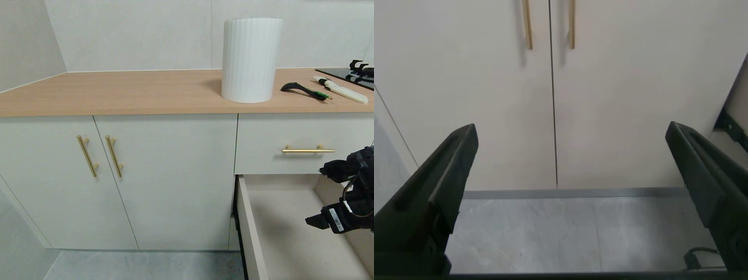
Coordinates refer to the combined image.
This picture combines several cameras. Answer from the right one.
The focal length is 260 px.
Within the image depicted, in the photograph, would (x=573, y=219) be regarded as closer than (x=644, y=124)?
No

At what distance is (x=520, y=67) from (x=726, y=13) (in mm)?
397

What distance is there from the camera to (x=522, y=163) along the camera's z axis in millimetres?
699

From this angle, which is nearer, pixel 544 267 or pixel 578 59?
pixel 578 59

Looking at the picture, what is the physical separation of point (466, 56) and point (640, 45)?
0.346 meters

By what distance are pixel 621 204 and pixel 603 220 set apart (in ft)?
0.306

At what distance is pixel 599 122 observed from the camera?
0.616 metres

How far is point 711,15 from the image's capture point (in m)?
0.465

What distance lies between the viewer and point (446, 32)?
474 mm

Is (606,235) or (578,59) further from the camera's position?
(606,235)

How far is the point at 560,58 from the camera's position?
1.681 ft

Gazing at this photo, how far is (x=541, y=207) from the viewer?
33.18 inches

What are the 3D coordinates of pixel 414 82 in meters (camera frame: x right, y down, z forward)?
(-0.318, -0.124, 0.537)

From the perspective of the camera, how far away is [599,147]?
0.668 m

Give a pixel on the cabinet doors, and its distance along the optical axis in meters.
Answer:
(633, 92), 0.565 meters

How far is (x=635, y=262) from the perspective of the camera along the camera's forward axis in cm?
71.0

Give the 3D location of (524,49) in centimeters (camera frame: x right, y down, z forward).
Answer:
(-7.4, -17.8, 49.8)

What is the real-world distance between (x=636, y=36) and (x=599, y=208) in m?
0.555
